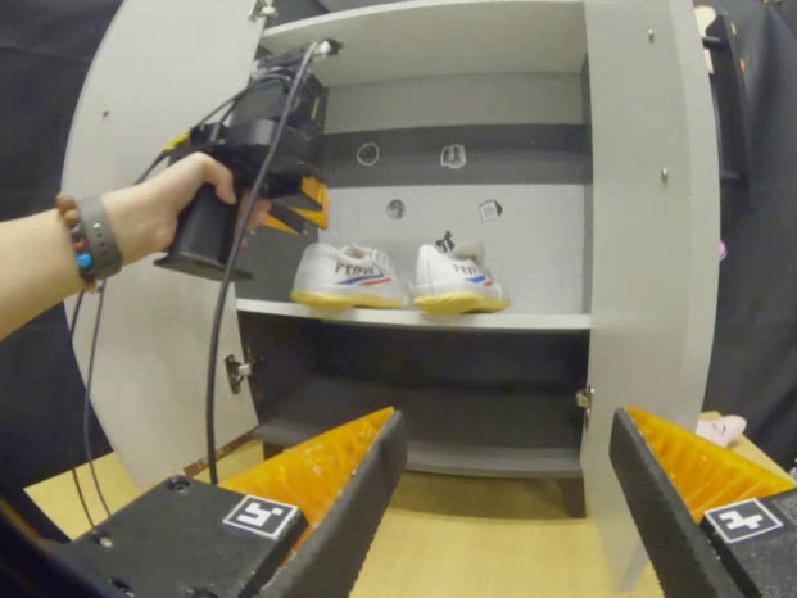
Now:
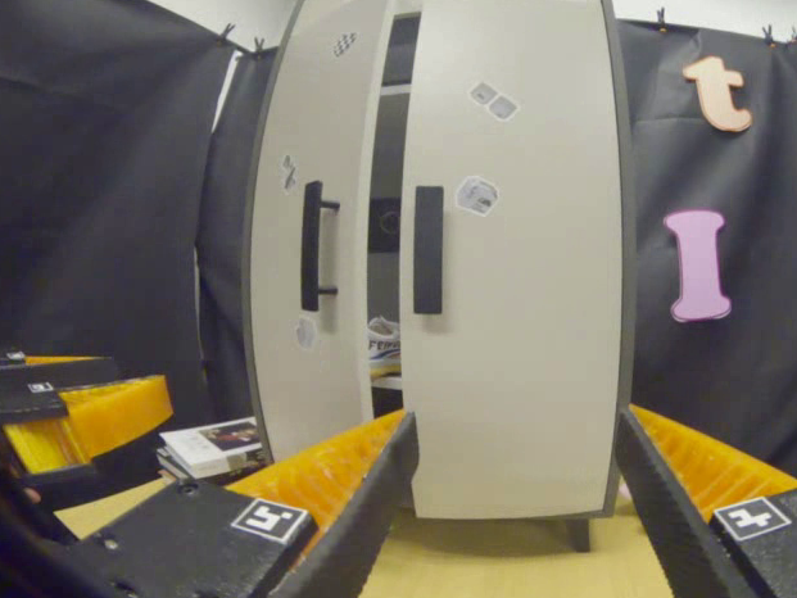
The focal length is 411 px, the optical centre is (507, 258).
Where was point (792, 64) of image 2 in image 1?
[785, 19]
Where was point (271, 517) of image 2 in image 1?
on the gripper
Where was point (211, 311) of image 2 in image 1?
hidden
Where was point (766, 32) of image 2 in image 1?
out of view
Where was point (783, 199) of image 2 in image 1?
[778, 147]
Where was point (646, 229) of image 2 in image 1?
hidden
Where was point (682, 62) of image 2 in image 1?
hidden
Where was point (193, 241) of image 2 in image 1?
hidden
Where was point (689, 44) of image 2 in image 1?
out of view
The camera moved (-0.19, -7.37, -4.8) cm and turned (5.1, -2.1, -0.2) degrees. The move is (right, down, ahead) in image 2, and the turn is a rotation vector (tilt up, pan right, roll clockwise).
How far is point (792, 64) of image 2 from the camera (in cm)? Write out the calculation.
In image 1: (785, 19)
Lens distortion: too large to triangulate
Estimated depth ~ 97.4 cm
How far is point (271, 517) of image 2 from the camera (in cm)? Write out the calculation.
In image 1: it moves with the camera, so can't triangulate
Estimated depth ~ 6.1 cm
